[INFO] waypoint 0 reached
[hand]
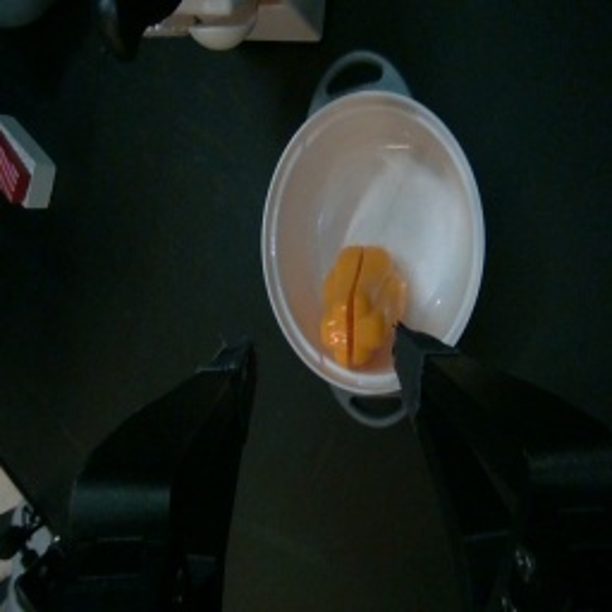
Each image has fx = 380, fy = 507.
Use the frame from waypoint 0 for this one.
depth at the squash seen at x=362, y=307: 0.199 metres.
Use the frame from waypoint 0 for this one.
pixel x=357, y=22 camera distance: 0.243 metres.
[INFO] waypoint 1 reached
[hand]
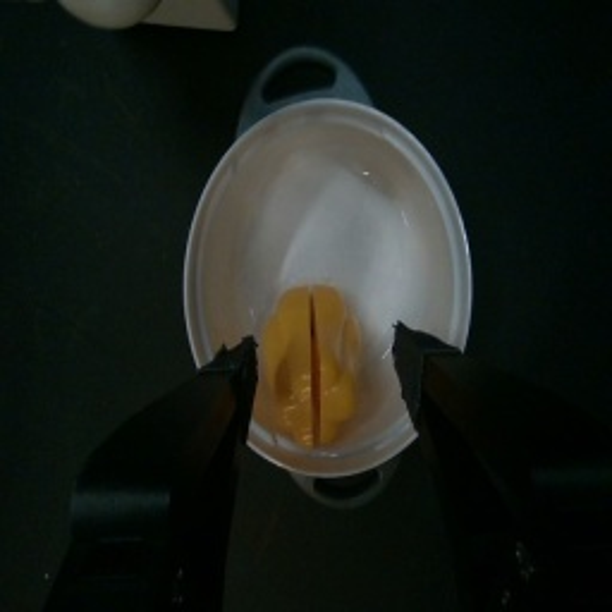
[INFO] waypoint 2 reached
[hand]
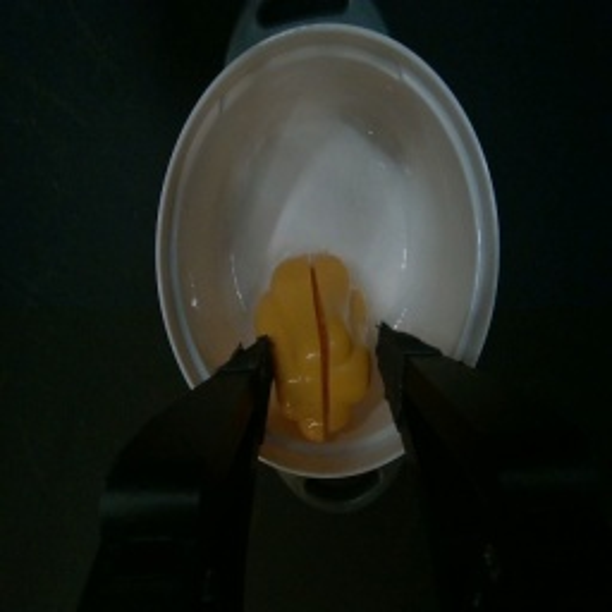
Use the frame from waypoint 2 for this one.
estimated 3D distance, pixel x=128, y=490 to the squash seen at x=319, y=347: 0.073 metres.
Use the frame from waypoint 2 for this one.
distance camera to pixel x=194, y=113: 0.129 metres.
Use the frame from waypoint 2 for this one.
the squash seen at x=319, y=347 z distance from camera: 0.131 metres.
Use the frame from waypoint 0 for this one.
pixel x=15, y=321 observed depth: 0.424 metres.
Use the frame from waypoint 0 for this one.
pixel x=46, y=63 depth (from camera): 0.363 metres.
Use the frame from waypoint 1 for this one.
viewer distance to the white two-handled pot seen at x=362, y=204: 0.205 metres.
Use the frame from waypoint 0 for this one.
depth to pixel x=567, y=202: 0.207 metres.
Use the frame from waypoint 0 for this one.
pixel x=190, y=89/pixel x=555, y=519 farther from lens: Pixel x=190, y=89.
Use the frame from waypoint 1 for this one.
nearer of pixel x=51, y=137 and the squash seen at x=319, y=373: The squash seen at x=319, y=373.
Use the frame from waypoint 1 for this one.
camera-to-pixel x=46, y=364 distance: 0.236 metres.
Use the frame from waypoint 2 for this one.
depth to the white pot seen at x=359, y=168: 0.182 metres.
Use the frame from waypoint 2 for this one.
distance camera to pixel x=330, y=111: 0.171 metres.
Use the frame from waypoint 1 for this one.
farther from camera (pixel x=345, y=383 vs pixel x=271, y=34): Pixel x=271, y=34.
